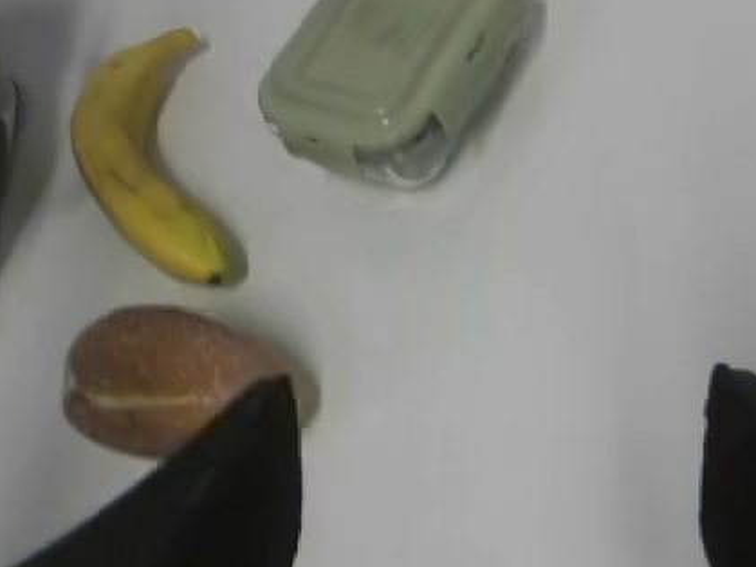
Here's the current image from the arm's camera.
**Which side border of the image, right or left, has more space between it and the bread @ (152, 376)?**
right

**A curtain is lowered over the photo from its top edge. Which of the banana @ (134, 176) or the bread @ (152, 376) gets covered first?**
the banana

